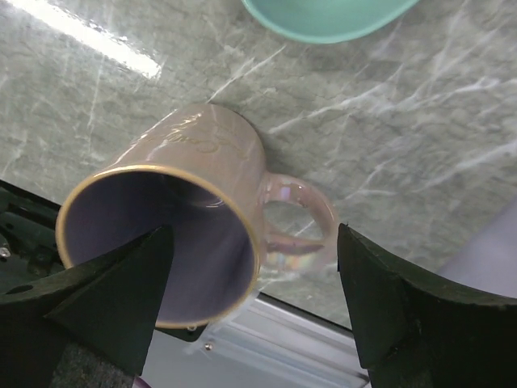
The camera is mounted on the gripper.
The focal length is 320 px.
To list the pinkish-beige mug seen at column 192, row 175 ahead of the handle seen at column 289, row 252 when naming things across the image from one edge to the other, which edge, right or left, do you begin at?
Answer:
left
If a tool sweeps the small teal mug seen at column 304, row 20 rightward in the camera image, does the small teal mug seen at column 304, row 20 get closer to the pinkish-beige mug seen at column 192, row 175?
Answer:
no
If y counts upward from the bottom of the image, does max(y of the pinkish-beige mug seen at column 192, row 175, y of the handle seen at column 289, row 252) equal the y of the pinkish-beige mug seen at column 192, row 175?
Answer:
yes
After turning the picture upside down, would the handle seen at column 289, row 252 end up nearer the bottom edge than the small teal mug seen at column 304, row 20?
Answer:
no
